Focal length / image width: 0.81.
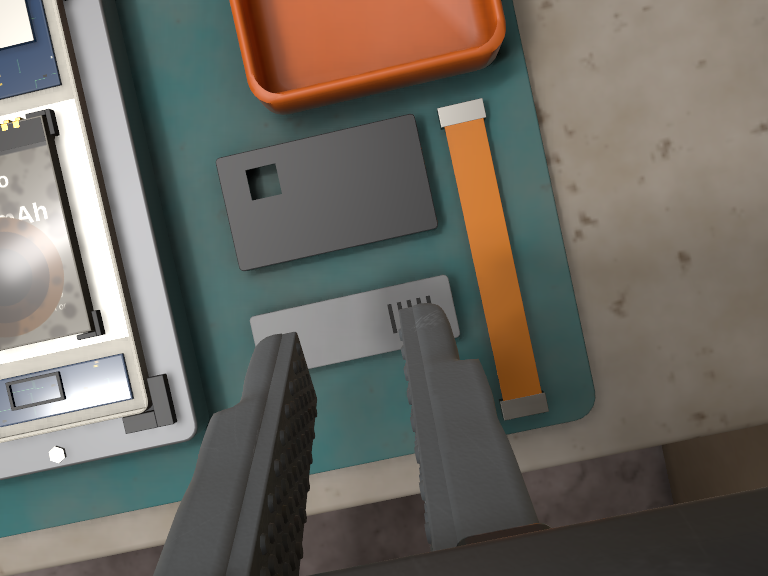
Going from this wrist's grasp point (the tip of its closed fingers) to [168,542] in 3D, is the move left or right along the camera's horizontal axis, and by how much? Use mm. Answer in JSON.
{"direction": "left", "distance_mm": 25}

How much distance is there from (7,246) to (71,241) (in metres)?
0.02

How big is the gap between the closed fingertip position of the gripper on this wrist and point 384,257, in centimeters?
5.3

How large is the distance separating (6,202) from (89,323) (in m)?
0.04

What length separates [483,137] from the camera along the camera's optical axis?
0.19 metres

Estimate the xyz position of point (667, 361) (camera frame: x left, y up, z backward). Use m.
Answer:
(-0.090, -0.023, -0.198)

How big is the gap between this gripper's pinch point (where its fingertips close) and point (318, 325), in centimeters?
4.4

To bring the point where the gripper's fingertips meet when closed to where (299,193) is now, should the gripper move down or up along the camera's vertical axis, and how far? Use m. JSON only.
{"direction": "up", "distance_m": 0.045}

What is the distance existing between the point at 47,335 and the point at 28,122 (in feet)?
0.20

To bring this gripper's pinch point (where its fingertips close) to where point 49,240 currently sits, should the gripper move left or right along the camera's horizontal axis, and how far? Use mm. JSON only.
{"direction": "left", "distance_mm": 91}

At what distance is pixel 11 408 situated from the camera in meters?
0.19

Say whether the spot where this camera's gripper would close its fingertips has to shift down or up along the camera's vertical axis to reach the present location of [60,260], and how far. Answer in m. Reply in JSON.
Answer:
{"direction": "up", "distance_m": 0.024}

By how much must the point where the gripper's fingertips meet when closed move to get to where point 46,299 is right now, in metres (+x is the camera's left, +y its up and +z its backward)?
(0.092, 0.013, -0.032)

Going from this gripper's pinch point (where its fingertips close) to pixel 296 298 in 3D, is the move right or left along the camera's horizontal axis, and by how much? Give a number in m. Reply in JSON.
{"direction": "left", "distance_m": 0.021}

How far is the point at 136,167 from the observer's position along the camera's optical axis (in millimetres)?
187

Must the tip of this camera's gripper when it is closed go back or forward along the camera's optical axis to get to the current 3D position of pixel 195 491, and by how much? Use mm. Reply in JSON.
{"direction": "back", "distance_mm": 52}

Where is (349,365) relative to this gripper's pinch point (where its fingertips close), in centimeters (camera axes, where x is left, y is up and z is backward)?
(0.4, -0.8, -4.7)

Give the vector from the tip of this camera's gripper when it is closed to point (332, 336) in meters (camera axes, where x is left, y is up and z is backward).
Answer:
(0.009, 0.001, -0.041)

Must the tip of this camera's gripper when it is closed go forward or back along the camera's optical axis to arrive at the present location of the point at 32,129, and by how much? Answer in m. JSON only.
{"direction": "forward", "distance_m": 0.030}

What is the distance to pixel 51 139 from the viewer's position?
18.4 cm
